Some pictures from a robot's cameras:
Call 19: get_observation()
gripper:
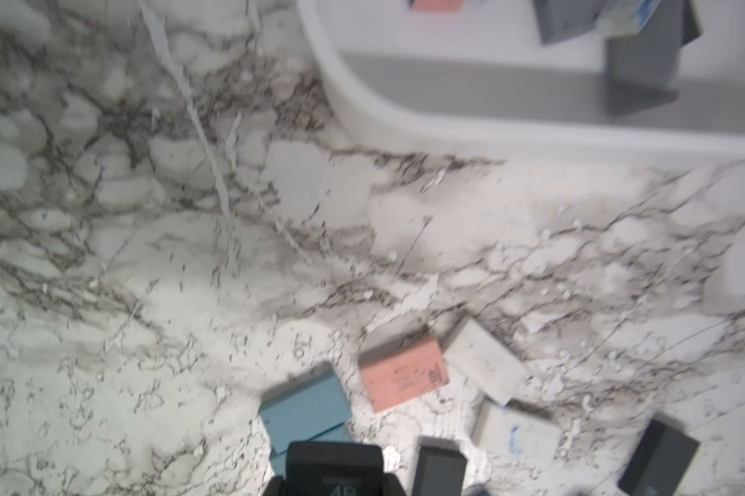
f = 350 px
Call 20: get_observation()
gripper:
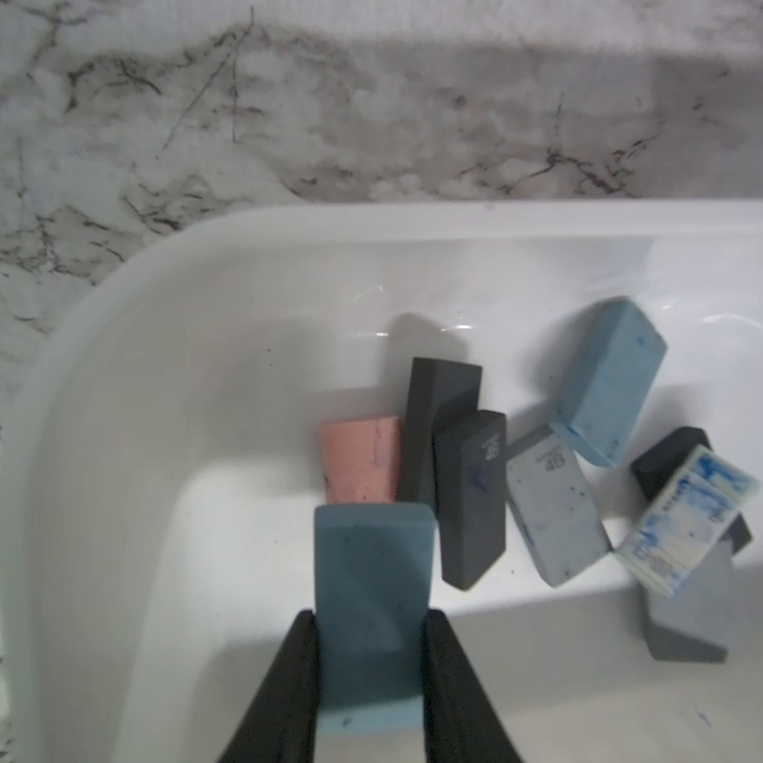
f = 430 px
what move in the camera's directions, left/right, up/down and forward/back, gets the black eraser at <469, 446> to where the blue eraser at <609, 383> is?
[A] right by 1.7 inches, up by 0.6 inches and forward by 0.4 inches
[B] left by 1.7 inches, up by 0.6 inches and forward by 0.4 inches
A
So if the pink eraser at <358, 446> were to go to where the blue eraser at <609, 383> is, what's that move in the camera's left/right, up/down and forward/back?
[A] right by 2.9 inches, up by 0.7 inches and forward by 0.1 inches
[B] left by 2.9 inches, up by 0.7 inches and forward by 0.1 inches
A
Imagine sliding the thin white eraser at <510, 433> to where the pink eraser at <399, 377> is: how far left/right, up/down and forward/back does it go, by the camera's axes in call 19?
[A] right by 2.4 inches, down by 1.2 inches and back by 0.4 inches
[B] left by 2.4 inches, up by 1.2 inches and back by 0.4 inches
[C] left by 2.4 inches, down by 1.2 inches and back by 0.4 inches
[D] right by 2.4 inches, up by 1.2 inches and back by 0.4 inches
B
